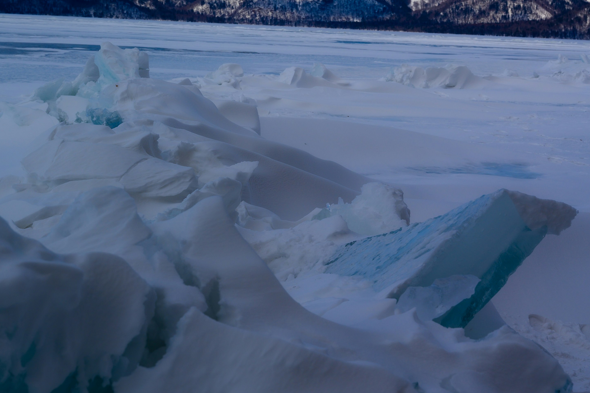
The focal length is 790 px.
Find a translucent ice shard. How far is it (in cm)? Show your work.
Pixel: (455, 253)
Opposite edges: (327, 267), (575, 211)
Span in pixels = √((575 − 327)² + (267 − 211)²) = 254 px
Real span ≈ 80.0 cm
Distance from the camera = focal length × real span / span in pixels = 790 × 80.0 / 254 = 248.8 cm
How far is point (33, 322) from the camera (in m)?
1.59
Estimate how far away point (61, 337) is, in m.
1.62
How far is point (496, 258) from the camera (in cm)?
253.8
